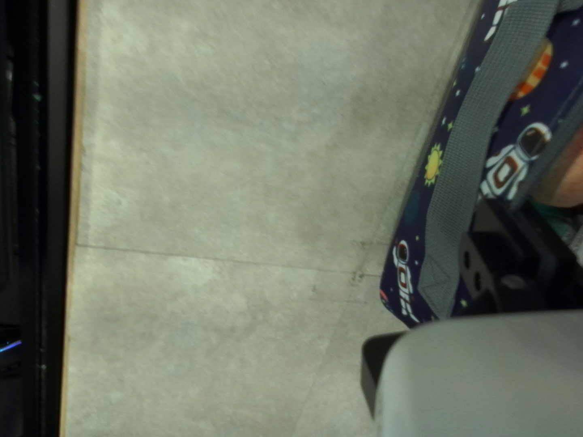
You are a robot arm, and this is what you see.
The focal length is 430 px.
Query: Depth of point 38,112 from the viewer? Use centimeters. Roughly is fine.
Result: The distance from the camera to point 38,112 is 21 cm.
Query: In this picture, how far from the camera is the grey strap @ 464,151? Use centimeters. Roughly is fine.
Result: The range from the camera to the grey strap @ 464,151 is 17 cm.
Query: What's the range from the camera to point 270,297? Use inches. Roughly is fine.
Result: Measured from the camera, point 270,297 is 11 in away.
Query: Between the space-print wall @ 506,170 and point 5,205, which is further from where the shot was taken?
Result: Between point 5,205 and the space-print wall @ 506,170, the object deeper in the scene is point 5,205.
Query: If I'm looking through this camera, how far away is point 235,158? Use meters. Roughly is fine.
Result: The distance between the lens and point 235,158 is 0.23 m.
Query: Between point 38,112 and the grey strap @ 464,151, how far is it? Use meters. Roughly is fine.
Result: The direct distance between the grey strap @ 464,151 and point 38,112 works out to 0.19 m.
